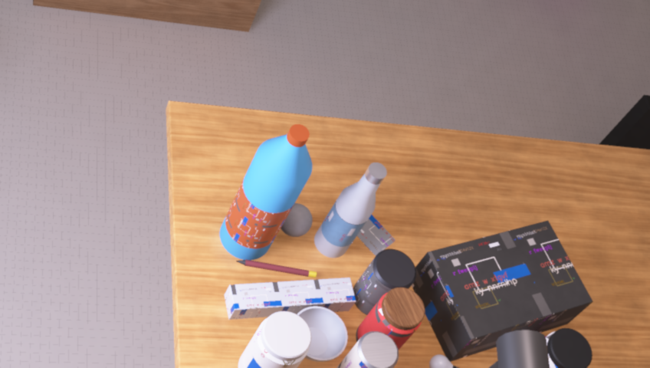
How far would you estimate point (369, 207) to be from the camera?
1785mm

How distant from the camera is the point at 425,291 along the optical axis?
188.4 cm

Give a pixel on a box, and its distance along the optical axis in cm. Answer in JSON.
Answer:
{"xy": [288, 297], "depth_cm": 178.9}

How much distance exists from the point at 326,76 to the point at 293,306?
1.636 meters

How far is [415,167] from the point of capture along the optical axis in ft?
6.761

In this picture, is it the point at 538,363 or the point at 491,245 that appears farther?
the point at 491,245

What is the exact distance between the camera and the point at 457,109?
11.263 feet

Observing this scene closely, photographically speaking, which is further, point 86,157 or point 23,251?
point 86,157

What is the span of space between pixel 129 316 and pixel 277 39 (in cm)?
103.1

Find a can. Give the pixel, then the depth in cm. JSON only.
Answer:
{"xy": [383, 277], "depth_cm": 177.7}

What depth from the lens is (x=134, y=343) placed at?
8.860 feet

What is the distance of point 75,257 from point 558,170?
1.242 metres

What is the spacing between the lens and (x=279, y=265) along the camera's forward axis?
72.76 inches

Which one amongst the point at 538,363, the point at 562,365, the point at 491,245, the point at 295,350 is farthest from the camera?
the point at 491,245

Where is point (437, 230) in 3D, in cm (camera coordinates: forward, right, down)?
(200.0, 20.0, 8.3)

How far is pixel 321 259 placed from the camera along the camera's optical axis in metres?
1.891

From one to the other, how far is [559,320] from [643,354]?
0.625 feet

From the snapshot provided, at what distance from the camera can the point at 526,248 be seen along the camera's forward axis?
192.2 cm

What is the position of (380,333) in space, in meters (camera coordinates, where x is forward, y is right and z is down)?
(1.707, 0.084, 0.228)
